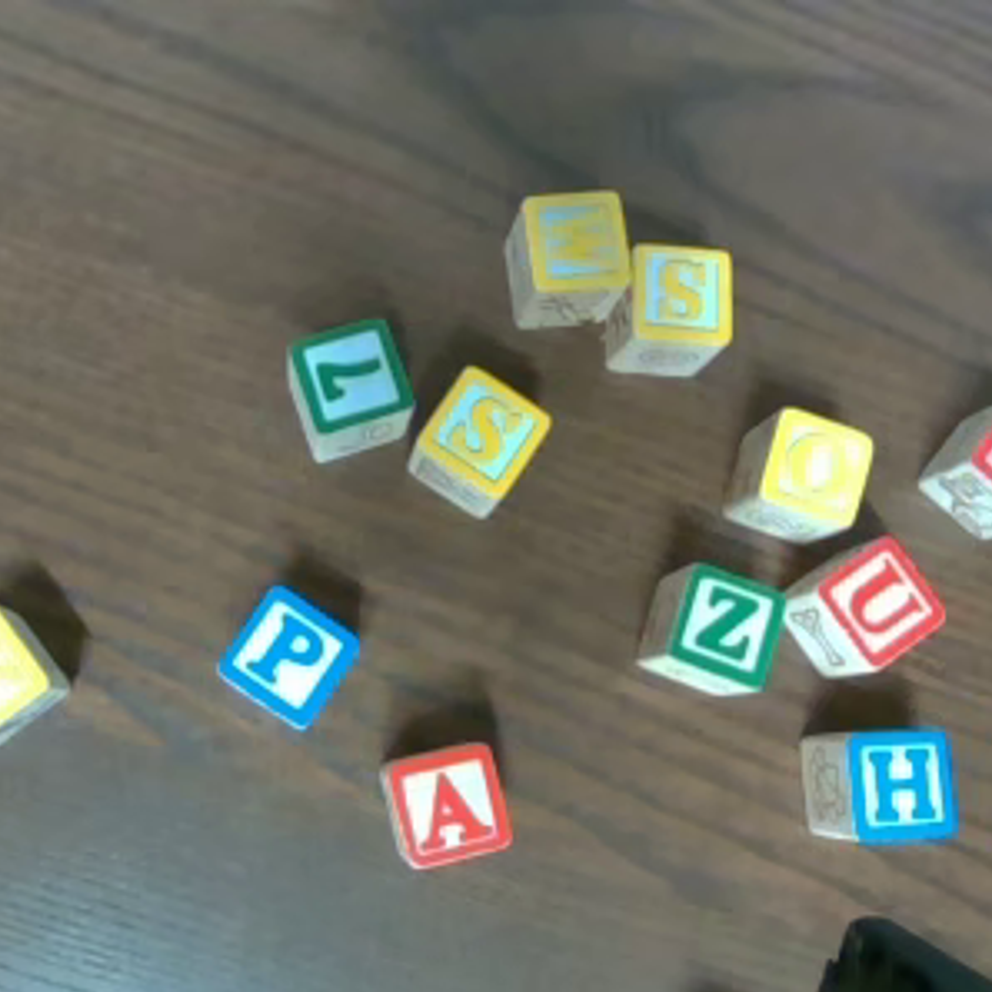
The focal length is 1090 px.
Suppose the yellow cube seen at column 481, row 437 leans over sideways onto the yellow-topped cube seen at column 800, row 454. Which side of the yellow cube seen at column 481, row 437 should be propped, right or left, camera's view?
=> right
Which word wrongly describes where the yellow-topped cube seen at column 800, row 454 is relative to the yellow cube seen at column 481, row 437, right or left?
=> left
